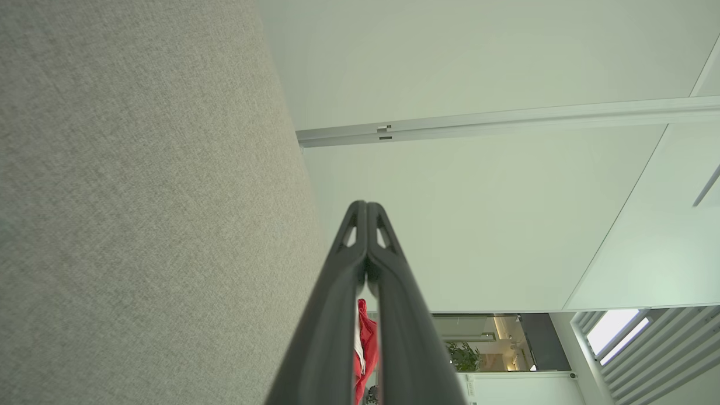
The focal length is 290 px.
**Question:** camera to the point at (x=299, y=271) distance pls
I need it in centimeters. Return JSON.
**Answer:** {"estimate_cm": 38.2}

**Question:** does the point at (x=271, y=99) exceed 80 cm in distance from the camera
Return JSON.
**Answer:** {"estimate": false}

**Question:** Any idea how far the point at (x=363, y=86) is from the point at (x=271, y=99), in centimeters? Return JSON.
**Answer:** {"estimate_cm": 37.8}

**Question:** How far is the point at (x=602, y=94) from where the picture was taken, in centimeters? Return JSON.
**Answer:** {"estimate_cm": 63.7}

